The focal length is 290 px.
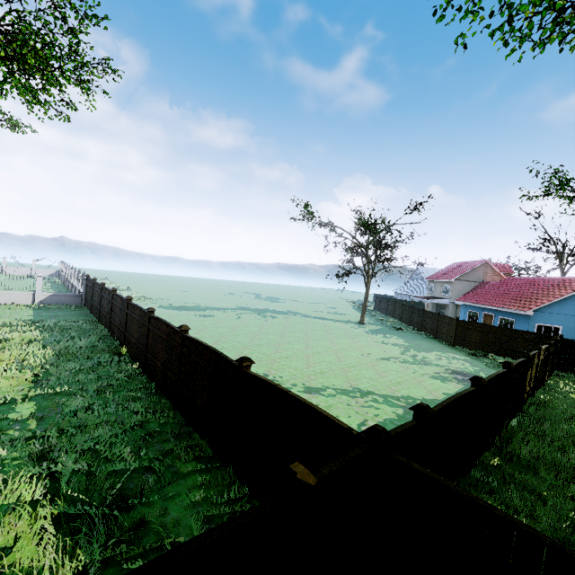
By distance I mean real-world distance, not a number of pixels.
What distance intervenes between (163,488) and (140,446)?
4.52ft

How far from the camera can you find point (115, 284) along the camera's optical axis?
4447cm

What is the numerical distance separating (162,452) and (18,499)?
8.05 ft

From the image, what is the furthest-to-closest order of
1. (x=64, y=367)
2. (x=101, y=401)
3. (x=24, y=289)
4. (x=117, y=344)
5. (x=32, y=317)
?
(x=24, y=289) > (x=32, y=317) > (x=117, y=344) > (x=64, y=367) > (x=101, y=401)

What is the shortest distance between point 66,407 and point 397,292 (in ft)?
219

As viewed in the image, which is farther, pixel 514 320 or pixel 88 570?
pixel 514 320

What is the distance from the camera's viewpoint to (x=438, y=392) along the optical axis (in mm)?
12906

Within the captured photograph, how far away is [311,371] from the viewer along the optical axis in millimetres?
13695

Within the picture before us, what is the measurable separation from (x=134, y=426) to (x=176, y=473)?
2483 millimetres

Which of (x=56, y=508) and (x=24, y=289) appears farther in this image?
(x=24, y=289)

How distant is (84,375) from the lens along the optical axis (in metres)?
10.3

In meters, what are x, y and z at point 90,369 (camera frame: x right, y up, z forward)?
(-7.35, -3.06, 10.71)

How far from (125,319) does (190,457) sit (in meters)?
9.05

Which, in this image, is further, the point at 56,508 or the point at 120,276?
the point at 120,276

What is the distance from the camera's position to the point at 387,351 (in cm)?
1964

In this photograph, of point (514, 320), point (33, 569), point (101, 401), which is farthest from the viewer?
point (514, 320)

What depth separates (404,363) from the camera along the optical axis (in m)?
17.1

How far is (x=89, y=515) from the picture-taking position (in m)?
4.60

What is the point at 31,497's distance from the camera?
200 inches

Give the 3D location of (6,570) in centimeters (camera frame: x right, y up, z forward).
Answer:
(-360, -363, 368)

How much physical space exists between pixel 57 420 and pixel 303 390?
301 inches

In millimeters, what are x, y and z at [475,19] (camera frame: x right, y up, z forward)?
(4585, 6533, 7004)

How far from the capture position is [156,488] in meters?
5.64
